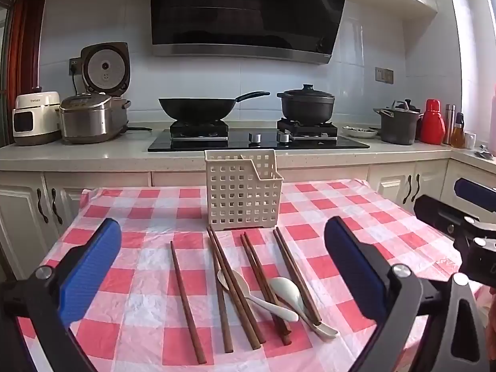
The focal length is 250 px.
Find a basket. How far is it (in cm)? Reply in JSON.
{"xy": [243, 179], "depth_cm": 45.3}
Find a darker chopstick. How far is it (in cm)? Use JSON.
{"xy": [227, 341], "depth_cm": 21.8}
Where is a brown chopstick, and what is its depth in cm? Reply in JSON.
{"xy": [200, 357], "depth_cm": 19.4}
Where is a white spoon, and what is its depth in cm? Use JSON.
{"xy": [283, 312], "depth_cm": 22.4}
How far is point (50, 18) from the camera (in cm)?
101.6
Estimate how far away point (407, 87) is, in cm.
135.1
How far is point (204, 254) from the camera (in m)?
0.396
